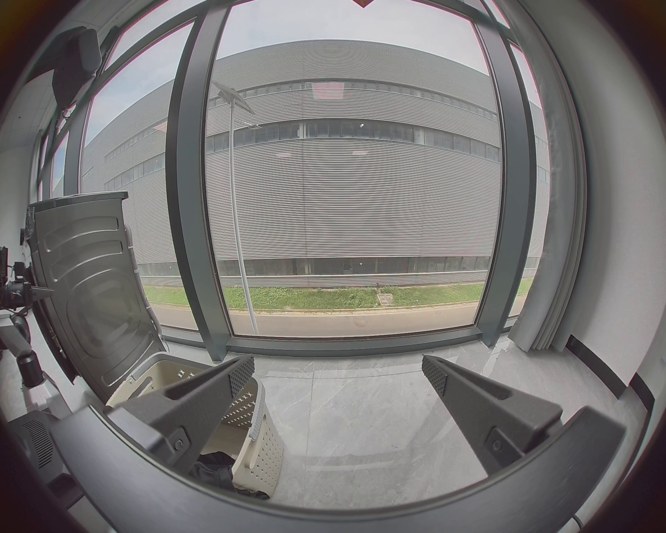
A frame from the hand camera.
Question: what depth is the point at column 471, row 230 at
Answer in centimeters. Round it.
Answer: 72

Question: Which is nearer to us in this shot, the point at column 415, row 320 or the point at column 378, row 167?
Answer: point at column 378, row 167

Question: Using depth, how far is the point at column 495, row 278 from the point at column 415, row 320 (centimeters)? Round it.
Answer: 49

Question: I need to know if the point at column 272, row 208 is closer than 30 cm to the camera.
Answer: no

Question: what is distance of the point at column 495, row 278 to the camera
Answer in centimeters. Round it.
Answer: 75

